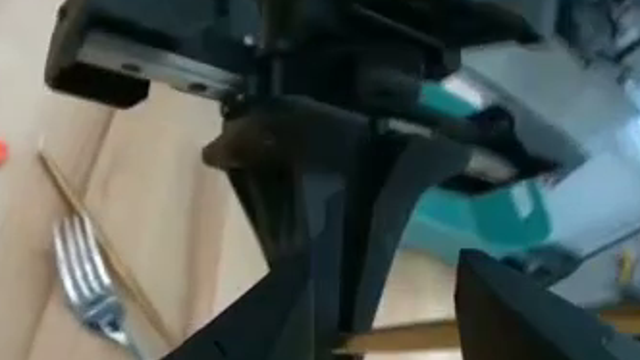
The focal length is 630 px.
### How far must the end effector move forward until its tips are level with the fork at (95, 305)? [millimeters]
Roughly 190 millimeters.

### Shift the hand to face the fork at (95, 305): how much over and up or down? [millimeters]
Correction is 138 millimeters to the left and 130 millimeters down.

